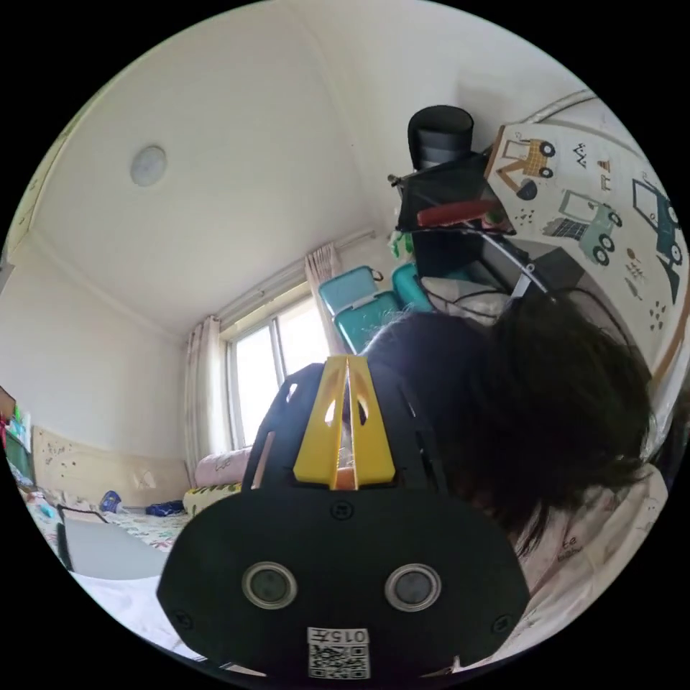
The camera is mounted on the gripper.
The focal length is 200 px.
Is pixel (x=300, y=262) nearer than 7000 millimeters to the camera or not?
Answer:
yes
